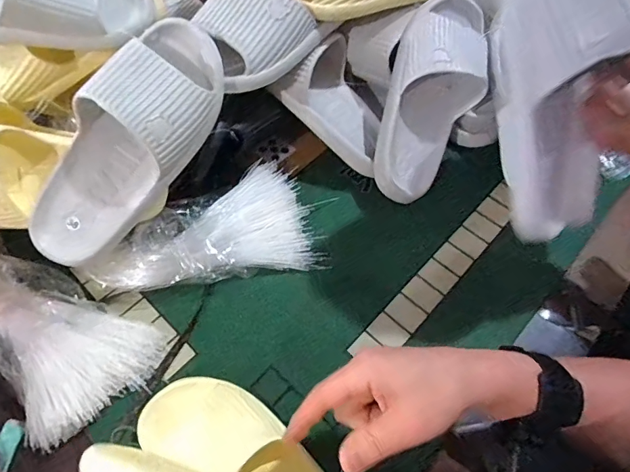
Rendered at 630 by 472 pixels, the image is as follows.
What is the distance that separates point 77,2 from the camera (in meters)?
0.423

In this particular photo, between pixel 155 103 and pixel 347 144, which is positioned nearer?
pixel 155 103

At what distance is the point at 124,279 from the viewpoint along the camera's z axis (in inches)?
18.48

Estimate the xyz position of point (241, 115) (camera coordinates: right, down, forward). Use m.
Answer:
(-0.083, -0.136, 0.492)

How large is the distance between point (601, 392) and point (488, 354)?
10.3 centimetres

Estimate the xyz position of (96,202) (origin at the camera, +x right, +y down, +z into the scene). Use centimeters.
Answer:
(-21.6, -3.3, 42.9)

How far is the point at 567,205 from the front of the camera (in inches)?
16.98

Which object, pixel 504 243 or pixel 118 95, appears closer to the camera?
pixel 118 95

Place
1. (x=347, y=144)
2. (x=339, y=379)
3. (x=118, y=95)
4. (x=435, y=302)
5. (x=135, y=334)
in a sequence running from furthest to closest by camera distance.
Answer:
(x=347, y=144) → (x=435, y=302) → (x=135, y=334) → (x=118, y=95) → (x=339, y=379)

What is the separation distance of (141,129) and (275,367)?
0.265m

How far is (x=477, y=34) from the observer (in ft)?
1.776

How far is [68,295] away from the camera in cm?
46.6

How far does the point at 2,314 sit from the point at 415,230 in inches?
18.17

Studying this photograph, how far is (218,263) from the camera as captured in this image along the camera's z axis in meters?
0.472

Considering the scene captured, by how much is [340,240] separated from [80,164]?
0.290 m

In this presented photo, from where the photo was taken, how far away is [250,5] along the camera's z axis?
45.9 centimetres

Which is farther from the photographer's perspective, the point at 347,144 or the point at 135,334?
the point at 347,144

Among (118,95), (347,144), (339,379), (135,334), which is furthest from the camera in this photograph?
(347,144)

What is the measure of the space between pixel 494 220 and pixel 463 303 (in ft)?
0.396

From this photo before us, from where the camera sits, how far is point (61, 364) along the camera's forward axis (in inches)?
16.47

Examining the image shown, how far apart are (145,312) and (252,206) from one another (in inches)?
6.55

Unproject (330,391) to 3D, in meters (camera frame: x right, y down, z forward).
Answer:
(0.011, 0.110, 0.311)

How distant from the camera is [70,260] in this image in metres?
0.422
